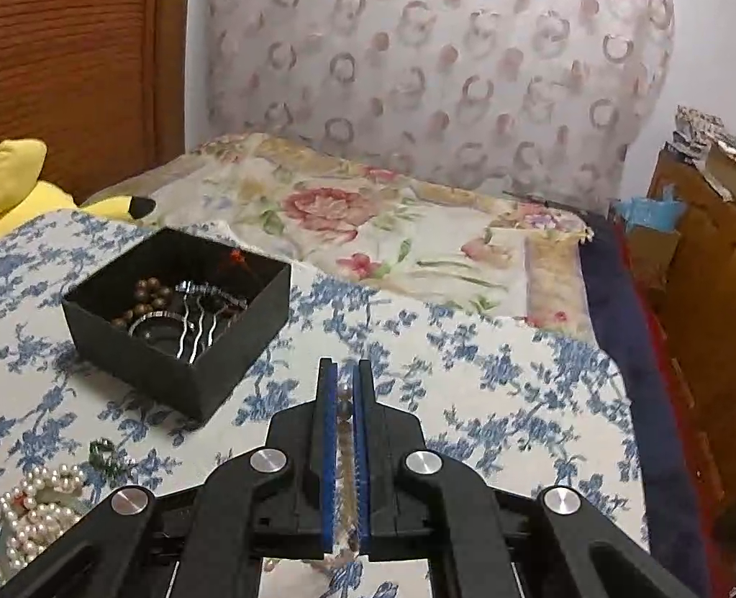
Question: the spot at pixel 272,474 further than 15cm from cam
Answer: No

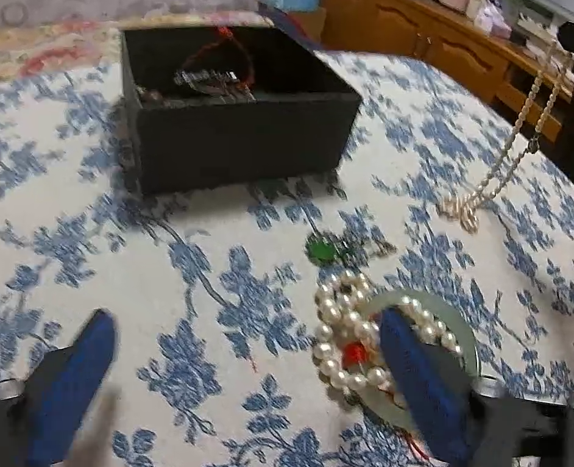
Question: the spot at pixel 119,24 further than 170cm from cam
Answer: No

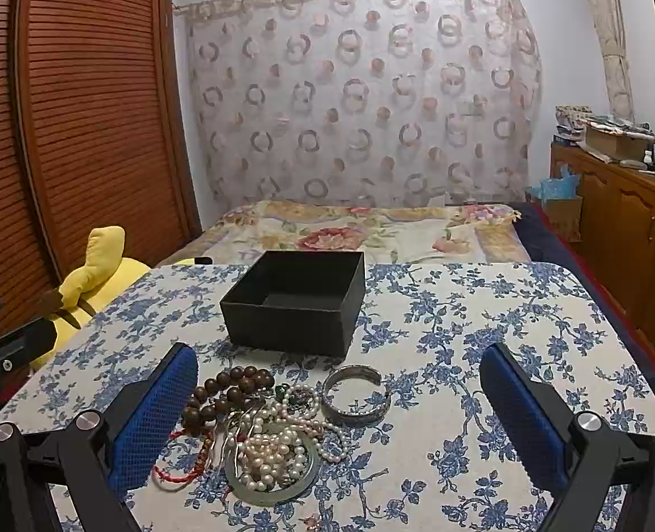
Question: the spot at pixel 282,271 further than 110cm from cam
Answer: No

